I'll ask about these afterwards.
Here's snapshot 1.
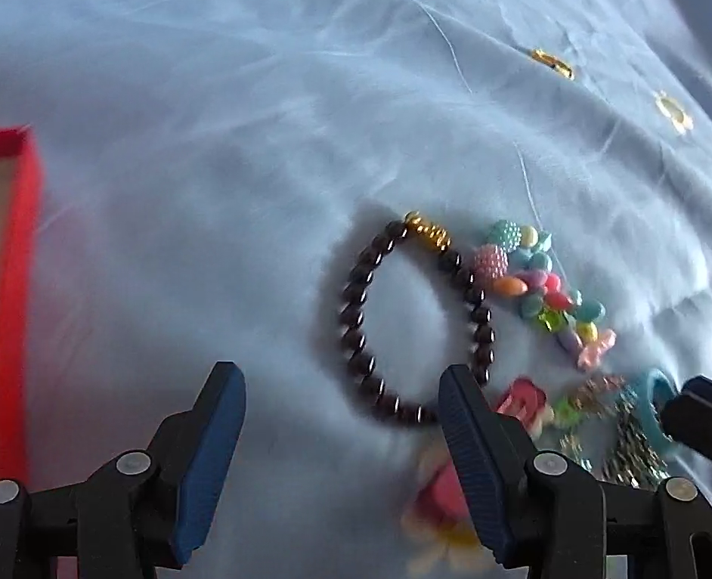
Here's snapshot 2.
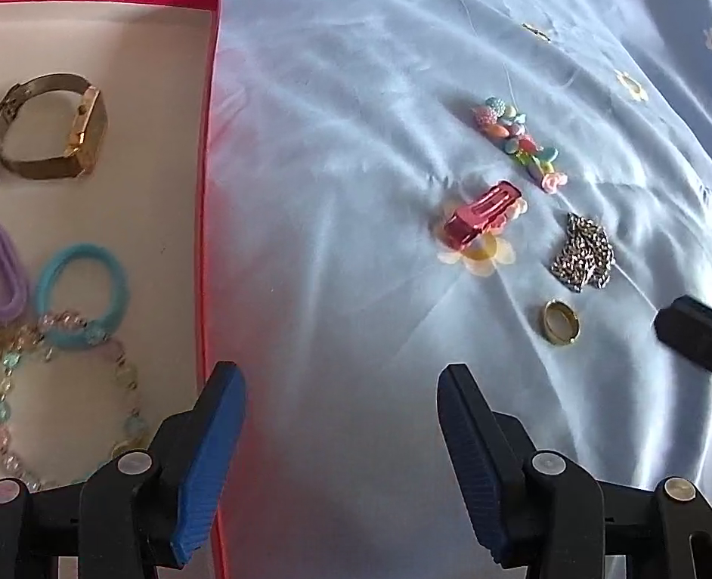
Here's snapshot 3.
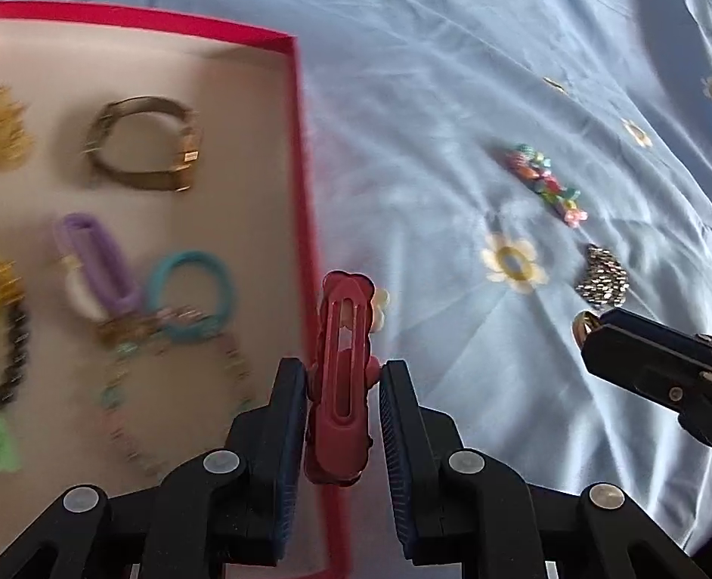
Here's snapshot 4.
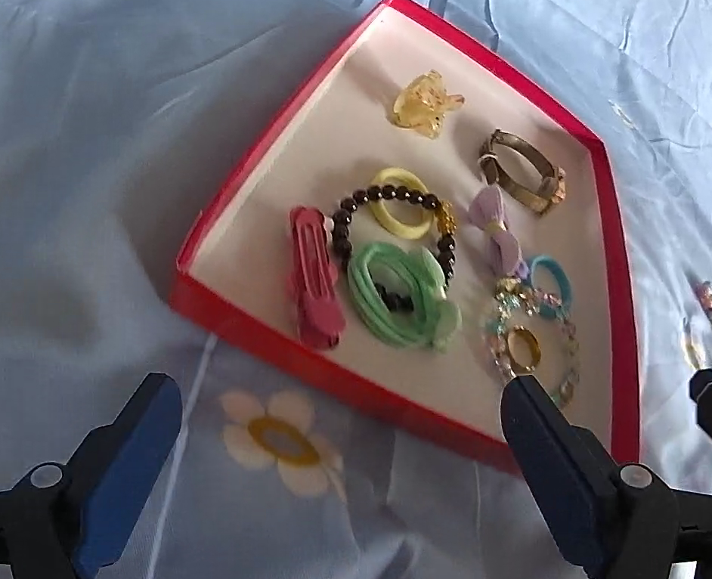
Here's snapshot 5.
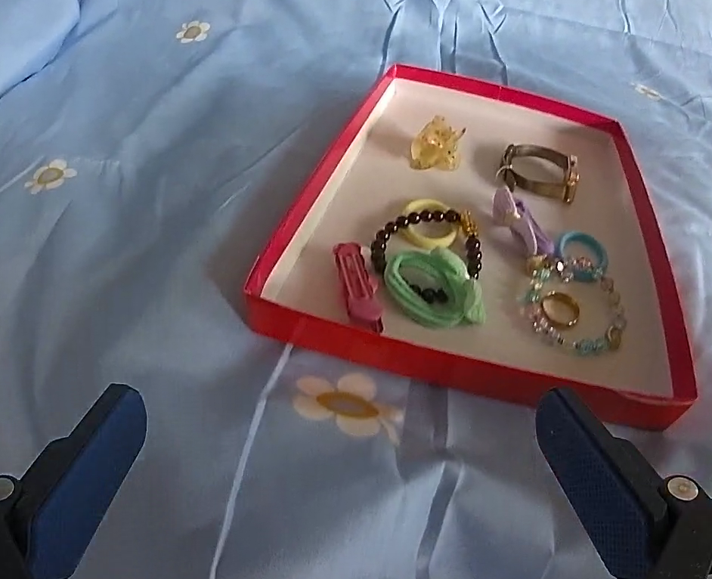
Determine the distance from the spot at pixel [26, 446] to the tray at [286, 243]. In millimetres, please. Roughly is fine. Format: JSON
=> {"answer_mm": 176}
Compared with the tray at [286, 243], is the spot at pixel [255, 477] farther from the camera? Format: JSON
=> {"answer": false}
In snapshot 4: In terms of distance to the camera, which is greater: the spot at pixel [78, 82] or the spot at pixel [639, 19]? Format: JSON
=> {"answer": "spot at pixel [639, 19]"}
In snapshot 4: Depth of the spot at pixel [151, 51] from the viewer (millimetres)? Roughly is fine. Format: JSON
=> {"answer_mm": 212}
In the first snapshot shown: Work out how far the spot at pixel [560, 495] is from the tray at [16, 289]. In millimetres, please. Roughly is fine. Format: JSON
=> {"answer_mm": 148}
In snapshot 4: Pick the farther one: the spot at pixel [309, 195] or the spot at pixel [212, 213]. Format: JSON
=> {"answer": "spot at pixel [309, 195]"}
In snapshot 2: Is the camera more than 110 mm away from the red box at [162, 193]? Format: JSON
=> {"answer": true}
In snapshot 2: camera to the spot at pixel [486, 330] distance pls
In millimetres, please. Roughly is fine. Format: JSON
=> {"answer_mm": 195}
